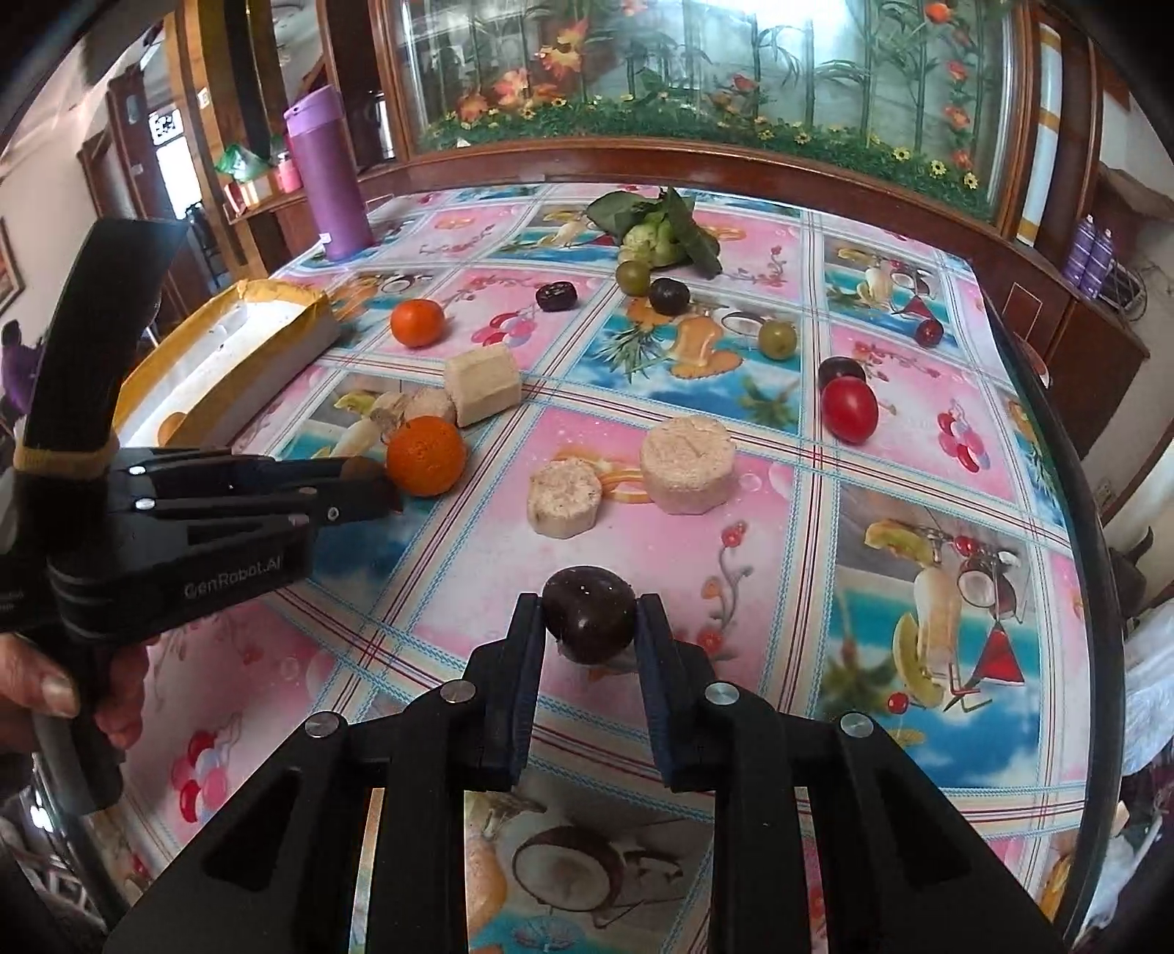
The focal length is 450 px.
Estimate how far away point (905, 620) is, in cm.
13.7
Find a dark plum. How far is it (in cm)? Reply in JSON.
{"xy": [588, 611], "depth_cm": 11.3}
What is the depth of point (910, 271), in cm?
29.3
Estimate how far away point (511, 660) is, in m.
0.085
